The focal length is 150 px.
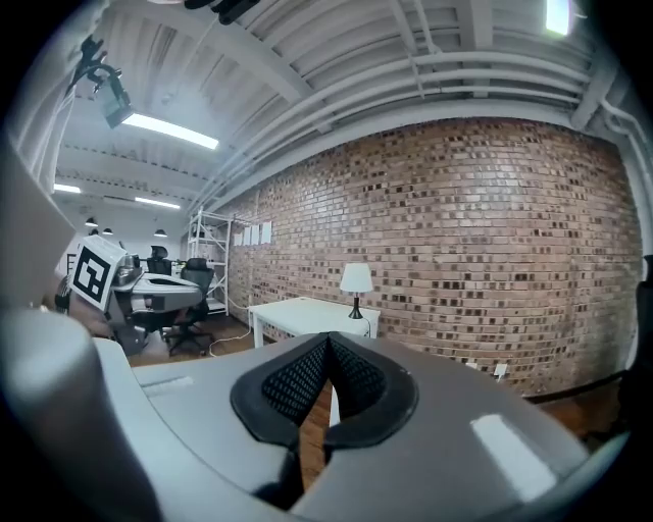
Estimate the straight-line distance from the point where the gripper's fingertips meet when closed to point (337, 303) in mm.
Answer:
1285

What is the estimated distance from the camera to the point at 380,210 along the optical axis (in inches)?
46.39

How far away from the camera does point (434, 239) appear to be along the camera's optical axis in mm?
952

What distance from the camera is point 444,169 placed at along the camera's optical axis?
0.906 metres

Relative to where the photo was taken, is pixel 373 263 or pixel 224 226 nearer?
pixel 373 263

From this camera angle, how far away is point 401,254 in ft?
3.518

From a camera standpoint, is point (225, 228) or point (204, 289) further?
point (225, 228)

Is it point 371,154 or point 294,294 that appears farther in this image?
point 294,294

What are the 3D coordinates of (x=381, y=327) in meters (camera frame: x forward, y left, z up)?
(1.110, -0.413, -0.563)

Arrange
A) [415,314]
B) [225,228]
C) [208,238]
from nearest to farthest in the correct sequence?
[415,314] < [208,238] < [225,228]

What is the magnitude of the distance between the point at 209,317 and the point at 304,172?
2882 millimetres

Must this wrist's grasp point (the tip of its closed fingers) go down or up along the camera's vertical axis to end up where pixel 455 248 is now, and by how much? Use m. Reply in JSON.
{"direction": "up", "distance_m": 0.109}

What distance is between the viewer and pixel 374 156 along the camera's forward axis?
1213mm

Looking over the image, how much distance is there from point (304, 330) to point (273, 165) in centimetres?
225.6

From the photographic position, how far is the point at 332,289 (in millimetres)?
1373

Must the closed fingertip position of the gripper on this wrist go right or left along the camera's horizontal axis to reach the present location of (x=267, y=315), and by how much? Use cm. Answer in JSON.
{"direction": "left", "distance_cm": 40.1}

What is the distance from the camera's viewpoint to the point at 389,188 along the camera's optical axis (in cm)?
114.2

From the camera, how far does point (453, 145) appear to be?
0.850m

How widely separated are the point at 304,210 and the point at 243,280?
1.542 m

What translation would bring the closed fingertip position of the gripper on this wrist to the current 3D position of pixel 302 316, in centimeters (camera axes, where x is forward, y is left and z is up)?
(86.6, 16.7, -34.7)

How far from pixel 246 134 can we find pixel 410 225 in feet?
8.395

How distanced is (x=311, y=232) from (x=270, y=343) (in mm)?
1530

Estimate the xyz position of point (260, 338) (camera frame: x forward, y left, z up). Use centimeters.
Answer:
(105.1, 52.9, -64.3)

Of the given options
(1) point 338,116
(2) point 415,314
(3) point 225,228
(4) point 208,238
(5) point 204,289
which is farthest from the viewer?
(3) point 225,228

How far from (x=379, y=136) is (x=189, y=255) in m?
3.907

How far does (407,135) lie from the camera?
3.449ft

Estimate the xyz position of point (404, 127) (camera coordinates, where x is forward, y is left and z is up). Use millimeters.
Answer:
(1063, -688, 1170)
